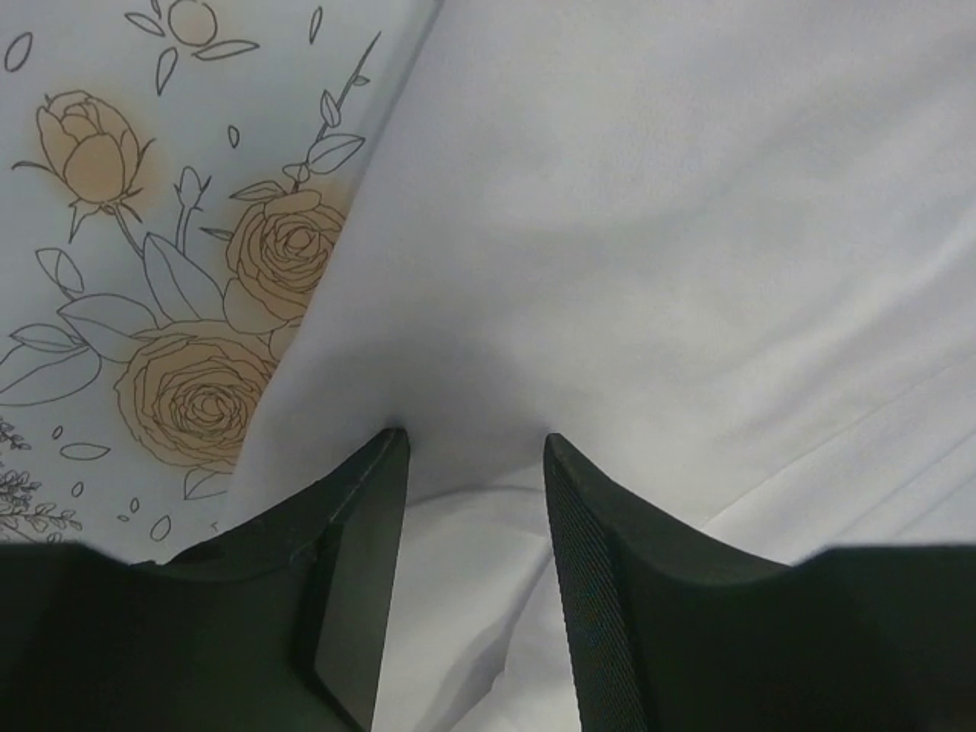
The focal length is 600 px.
Measured at the fingertips, my distance to the white cloth near (665, 232) is 6.8 cm.
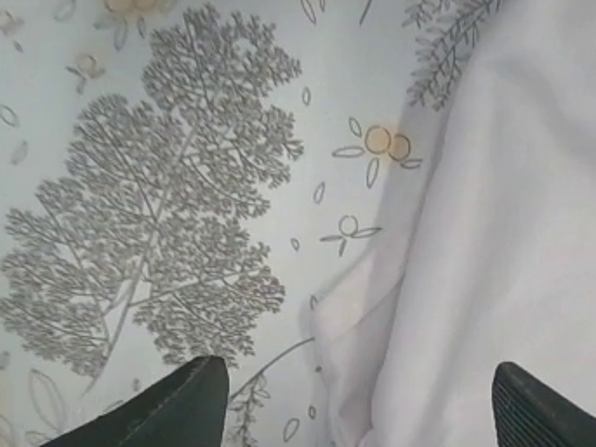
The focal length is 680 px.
Measured at the fingertips, my distance to the floral cloth near (132, 103) is 13.0 cm.
